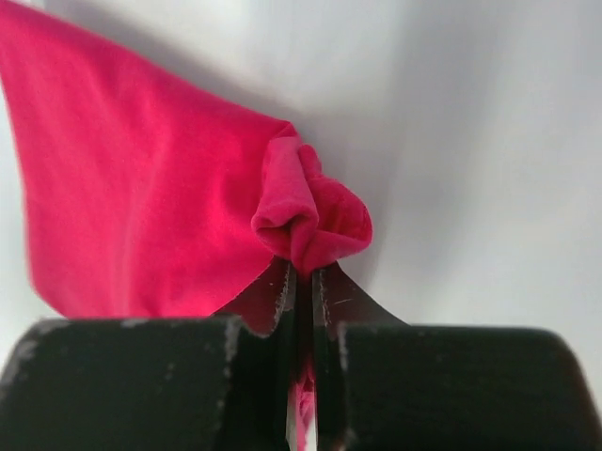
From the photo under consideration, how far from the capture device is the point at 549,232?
0.162 metres

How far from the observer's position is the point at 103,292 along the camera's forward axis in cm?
22.9

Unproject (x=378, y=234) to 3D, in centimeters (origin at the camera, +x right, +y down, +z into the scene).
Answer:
(3.9, 0.5, 19.1)

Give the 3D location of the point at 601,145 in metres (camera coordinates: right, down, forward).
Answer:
(0.123, -0.033, 0.147)

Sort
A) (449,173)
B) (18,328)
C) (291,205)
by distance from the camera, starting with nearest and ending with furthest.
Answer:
(291,205) < (449,173) < (18,328)

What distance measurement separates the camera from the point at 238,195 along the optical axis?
6.79 inches

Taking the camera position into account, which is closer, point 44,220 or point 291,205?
point 291,205

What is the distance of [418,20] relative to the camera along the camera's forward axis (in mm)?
156

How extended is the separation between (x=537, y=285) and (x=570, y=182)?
5.0 cm

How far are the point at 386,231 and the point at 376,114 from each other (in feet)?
0.195

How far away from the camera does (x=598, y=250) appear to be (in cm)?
15.8

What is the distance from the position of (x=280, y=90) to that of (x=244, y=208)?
2.56 inches

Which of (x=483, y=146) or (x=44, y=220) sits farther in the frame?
(x=44, y=220)

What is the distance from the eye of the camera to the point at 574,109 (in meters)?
0.146

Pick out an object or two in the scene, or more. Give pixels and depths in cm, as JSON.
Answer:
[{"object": "magenta t-shirt", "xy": [141, 207], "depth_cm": 18.7}]

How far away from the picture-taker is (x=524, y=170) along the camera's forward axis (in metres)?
0.159

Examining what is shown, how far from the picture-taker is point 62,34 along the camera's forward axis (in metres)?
0.178
